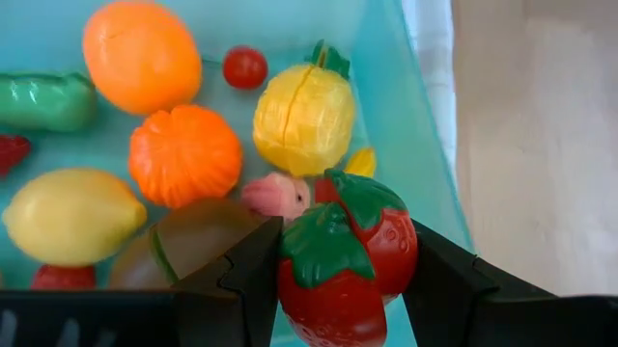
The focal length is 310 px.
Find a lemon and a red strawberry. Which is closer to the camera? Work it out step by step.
Lemon: pixel (70, 216), depth: about 12.4 cm
Red strawberry: pixel (345, 259), depth: about 7.6 cm
Depths: 7.6 < 12.4
Answer: red strawberry
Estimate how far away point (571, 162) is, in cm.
18.8
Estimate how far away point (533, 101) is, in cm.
20.1
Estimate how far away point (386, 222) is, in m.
0.080
